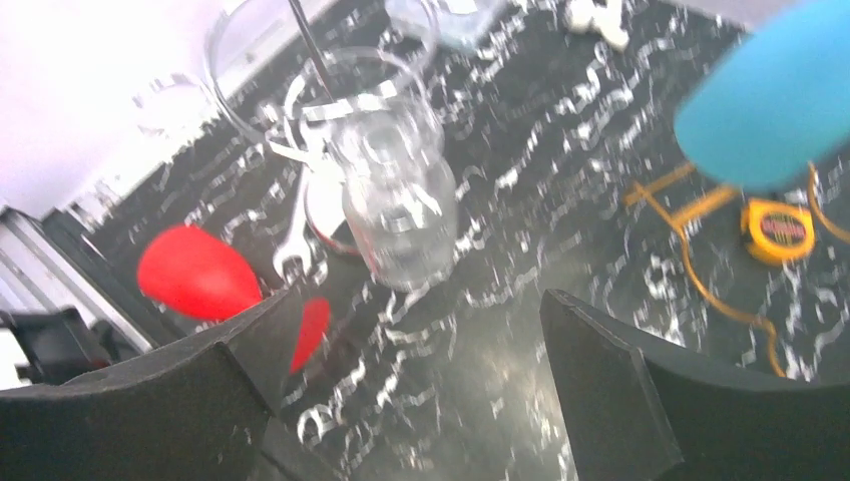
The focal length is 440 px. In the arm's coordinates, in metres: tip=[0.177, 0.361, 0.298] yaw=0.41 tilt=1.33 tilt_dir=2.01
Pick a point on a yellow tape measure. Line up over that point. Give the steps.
Yellow tape measure: pixel (777, 225)
Spot straight below the gripper: (452, 397)
Gap right in the image ≈ 0.324 m
Gap up in the image ≈ 0.147 m
Image right, in the arm's axes = (cos(yaw), sin(yaw)) = (cos(0.41), sin(0.41)) = (0.917, 0.399)
Image up, in the arm's axes = (-sin(yaw), cos(yaw)) = (-0.399, 0.917)
Move = gap right × image right + gap up × image up = 0.324 × (0.917, 0.399) + 0.147 × (-0.399, 0.917) = (0.238, 0.264) m
Goal = tip + move = (0.177, 0.361) + (0.238, 0.264) = (0.415, 0.625) m
Distance to move = √(0.238² + 0.264²) = 0.355 m
Lined up to begin with (within 0.02 m)? 0.355 ≥ 0.02, so no
